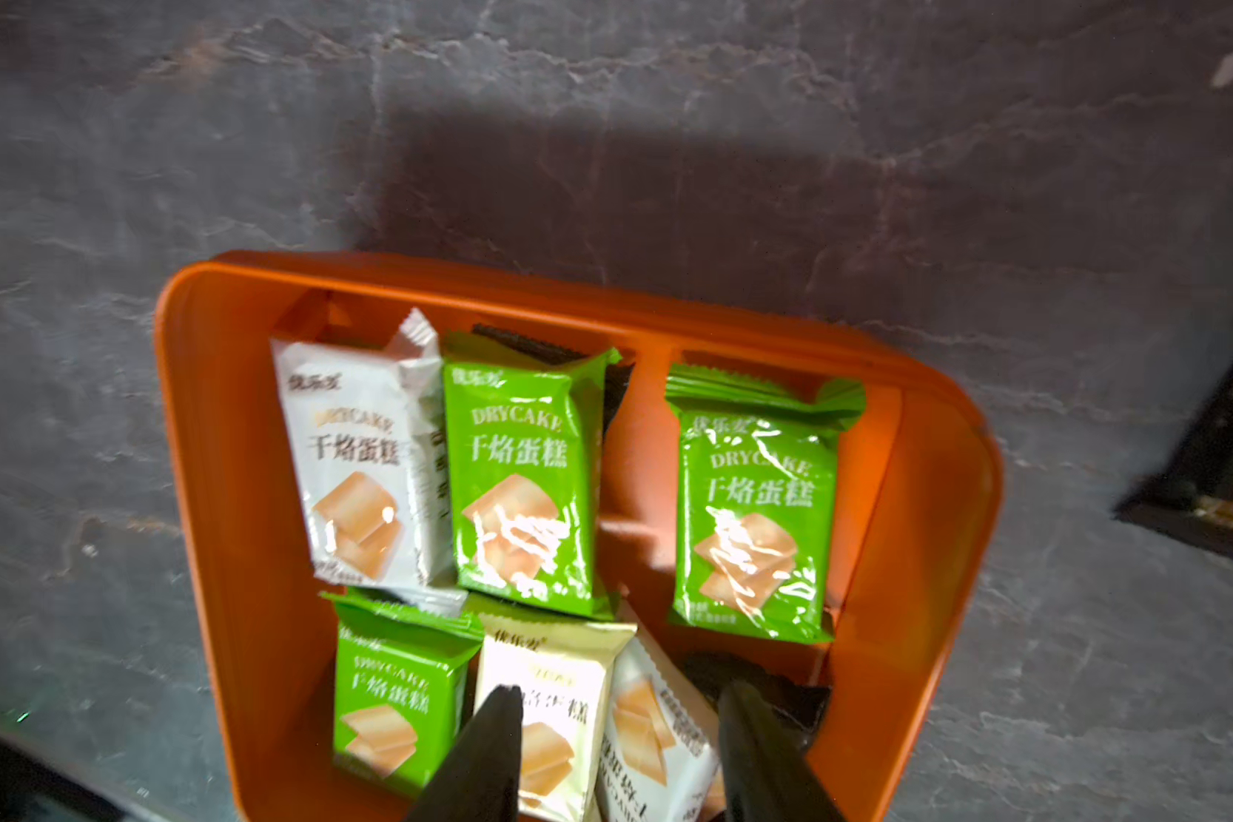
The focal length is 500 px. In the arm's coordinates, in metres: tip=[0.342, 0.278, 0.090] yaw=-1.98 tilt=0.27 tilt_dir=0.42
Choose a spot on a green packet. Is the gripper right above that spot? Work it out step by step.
Green packet: pixel (758, 439)
Going straight down, the gripper lands at: (664, 525)
Error right in the image ~ 0.028 m
Error up in the image ~ 0.034 m
Image right, in the arm's axes = (cos(yaw), sin(yaw)) = (cos(-1.98), sin(-1.98)) = (-0.398, -0.917)
Image up, in the arm's axes = (-sin(yaw), cos(yaw)) = (0.917, -0.398)
Move = error right * image right + error up * image up = 0.028 * (-0.398, -0.917) + 0.034 * (0.917, -0.398) = (0.020, -0.039) m
Goal = tip + move = (0.342, 0.278) + (0.020, -0.039) = (0.362, 0.239) m
Distance to move = sqrt(0.020**2 + (-0.039)**2) = 0.044 m
Lined up (within 0.02 m)? 0.044 >= 0.02, so no
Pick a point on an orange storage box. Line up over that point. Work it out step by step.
Orange storage box: pixel (265, 593)
Going straight down, the gripper lands at: (664, 525)
Error right in the image ~ -0.127 m
Error up in the image ~ -0.017 m
Image right, in the arm's axes = (cos(yaw), sin(yaw)) = (cos(-1.98), sin(-1.98)) = (-0.398, -0.917)
Image up, in the arm's axes = (-sin(yaw), cos(yaw)) = (0.917, -0.398)
Move = error right * image right + error up * image up = -0.127 * (-0.398, -0.917) + (-0.017) * (0.917, -0.398) = (0.035, 0.123) m
Goal = tip + move = (0.342, 0.278) + (0.035, 0.123) = (0.377, 0.401) m
Distance to move = sqrt(0.035**2 + 0.123**2) = 0.128 m
Already lined up (within 0.02 m)? 0.128 >= 0.02, so no
